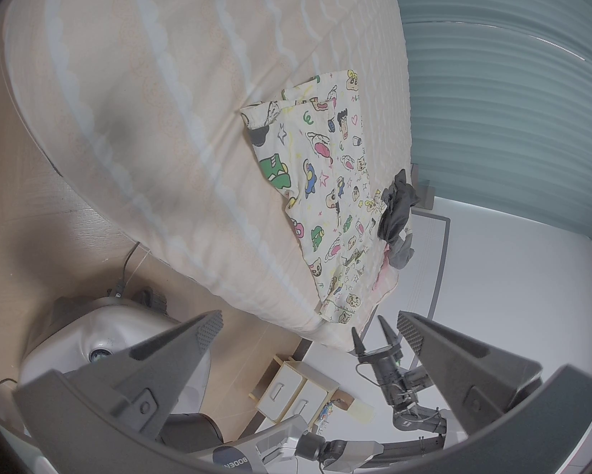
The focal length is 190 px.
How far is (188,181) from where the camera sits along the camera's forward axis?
0.151 metres

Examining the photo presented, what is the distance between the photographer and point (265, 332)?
1081 millimetres

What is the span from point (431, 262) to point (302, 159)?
161.7cm

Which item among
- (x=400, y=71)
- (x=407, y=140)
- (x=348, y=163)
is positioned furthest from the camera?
(x=407, y=140)

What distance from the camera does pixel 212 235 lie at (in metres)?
0.192

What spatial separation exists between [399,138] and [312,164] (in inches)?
32.43

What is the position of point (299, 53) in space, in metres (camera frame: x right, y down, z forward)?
(0.000, -0.246, 0.182)

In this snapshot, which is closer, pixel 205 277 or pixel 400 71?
pixel 205 277

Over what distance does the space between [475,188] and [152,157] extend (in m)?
2.261

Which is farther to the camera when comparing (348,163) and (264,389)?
(264,389)

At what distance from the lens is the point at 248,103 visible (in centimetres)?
16.4

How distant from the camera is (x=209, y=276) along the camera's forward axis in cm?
22.9

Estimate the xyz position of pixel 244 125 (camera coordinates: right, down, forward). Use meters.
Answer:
(-0.055, -0.114, 0.171)

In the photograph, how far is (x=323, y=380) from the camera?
1.093 meters

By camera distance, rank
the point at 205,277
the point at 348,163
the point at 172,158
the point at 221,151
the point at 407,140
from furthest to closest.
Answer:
the point at 407,140
the point at 348,163
the point at 205,277
the point at 221,151
the point at 172,158

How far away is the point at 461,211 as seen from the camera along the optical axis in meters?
1.457

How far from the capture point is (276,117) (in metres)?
0.179

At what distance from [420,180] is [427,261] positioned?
93.3 centimetres

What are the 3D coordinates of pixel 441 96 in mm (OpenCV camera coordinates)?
(1092, -1047, 918)

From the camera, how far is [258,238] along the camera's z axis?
237 mm

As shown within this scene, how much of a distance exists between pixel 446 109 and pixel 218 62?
171.0 centimetres

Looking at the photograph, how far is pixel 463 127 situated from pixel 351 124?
1.512m

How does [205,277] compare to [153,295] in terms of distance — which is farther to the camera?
[153,295]
